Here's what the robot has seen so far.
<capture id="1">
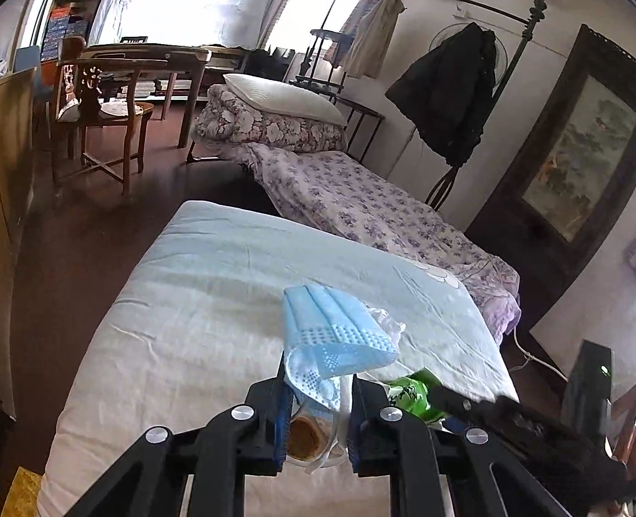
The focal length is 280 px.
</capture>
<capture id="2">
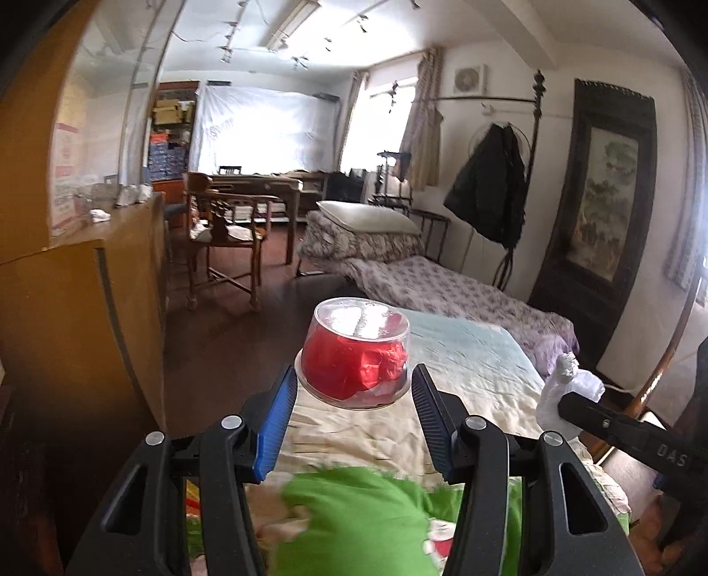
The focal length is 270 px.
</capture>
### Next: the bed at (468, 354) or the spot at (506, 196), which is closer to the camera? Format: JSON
{"value": "bed at (468, 354)"}

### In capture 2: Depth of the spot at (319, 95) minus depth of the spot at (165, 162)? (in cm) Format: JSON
{"value_cm": 52}

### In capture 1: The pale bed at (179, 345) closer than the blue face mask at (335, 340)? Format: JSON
{"value": false}

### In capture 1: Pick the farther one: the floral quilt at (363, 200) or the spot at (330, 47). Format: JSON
{"value": "spot at (330, 47)"}

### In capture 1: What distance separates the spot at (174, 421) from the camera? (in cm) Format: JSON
{"value_cm": 15}

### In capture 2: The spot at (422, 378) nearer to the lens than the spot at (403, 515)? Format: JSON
{"value": true}

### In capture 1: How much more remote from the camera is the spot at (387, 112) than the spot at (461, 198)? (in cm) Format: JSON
{"value_cm": 28}

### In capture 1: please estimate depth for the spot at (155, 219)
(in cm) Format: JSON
{"value_cm": 109}

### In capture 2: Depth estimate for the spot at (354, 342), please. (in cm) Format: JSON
{"value_cm": 10}

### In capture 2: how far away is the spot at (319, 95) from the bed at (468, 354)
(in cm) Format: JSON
{"value_cm": 394}

